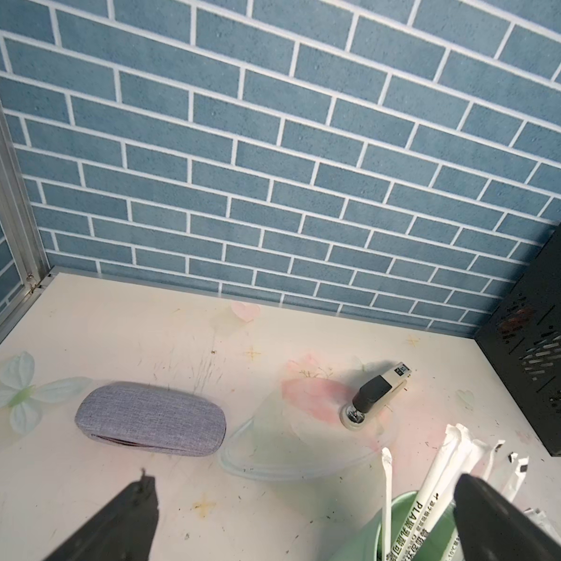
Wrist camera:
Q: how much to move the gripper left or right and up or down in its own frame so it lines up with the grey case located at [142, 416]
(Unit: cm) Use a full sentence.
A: The alignment correction needed for the grey case located at [142, 416] in the end effector's frame is 18.2 centimetres to the left and 18.0 centimetres down.
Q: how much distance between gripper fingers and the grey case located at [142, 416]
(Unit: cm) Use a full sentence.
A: From the end effector fingertips to the grey case it is 32.7 centimetres.
